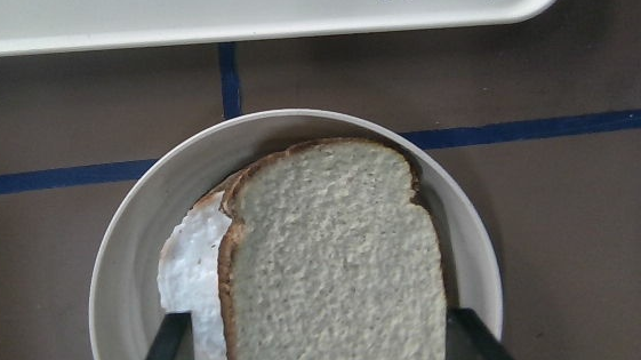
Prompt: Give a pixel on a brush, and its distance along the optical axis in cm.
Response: I don't see a brush.

